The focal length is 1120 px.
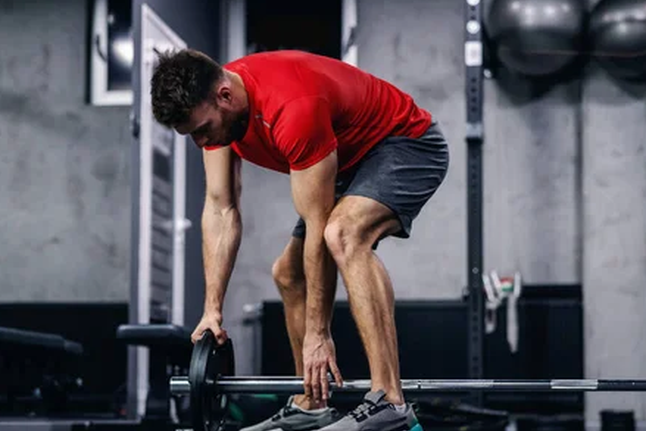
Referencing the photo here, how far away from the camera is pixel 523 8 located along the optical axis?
5274 mm

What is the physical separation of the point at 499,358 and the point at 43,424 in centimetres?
234

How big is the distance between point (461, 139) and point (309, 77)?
12.1 ft

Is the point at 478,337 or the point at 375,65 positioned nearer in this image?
the point at 478,337

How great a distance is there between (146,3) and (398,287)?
2046mm

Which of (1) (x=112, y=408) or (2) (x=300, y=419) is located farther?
(1) (x=112, y=408)

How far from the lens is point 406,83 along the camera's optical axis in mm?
6212

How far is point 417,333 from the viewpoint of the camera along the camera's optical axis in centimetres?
545

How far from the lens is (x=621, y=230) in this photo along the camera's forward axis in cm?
580

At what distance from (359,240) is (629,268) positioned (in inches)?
141

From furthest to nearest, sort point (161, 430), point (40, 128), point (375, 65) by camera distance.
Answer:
point (375, 65) → point (40, 128) → point (161, 430)

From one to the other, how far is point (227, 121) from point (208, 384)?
0.60m

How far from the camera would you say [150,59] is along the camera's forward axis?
16.5ft

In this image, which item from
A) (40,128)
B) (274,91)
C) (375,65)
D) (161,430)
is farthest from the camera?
(375,65)

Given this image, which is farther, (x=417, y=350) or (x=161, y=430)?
(x=417, y=350)

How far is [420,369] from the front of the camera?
17.8 ft

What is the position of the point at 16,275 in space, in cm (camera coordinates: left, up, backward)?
(138, -27, -505)

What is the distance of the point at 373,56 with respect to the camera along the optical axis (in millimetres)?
6243

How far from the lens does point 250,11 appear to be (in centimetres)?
645

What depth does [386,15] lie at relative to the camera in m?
6.27

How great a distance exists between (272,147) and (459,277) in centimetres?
364

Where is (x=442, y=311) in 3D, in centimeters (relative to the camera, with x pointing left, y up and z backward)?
(-58, -47, -545)

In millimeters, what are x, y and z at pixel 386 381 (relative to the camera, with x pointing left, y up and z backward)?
(-143, -376, -2517)
